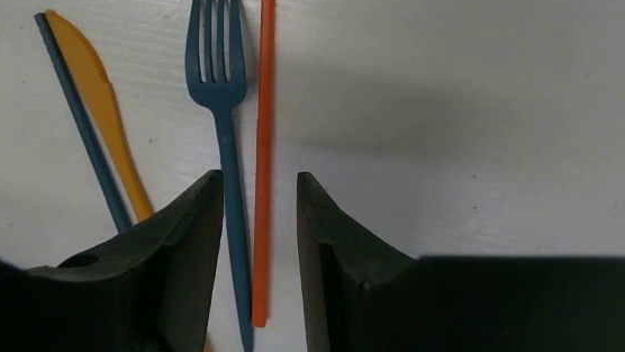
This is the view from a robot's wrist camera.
1. Determine if the blue fork is positioned left of the end effector. (Y/N)
Y
2. how far is the orange stick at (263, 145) away from the gripper tips
Give it in centimetres. Tell me briefly.
Distance is 3.6 centimeters.
3. Does the TCP fall short of the blue fork after 2 centimeters along its heading? (Y/N)
Y
